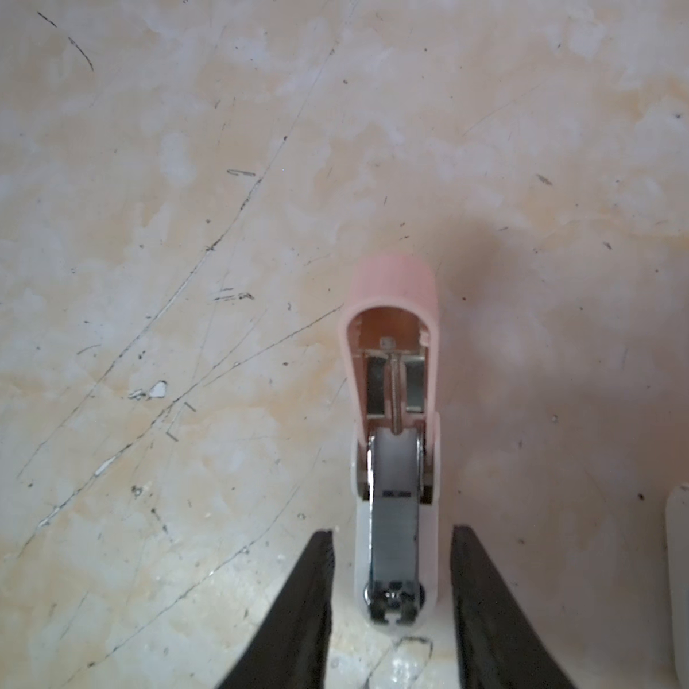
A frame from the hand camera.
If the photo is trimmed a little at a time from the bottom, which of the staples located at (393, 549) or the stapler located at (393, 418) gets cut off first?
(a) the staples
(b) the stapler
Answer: a
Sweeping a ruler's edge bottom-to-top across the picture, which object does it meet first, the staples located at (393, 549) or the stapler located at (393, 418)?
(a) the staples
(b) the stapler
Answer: a
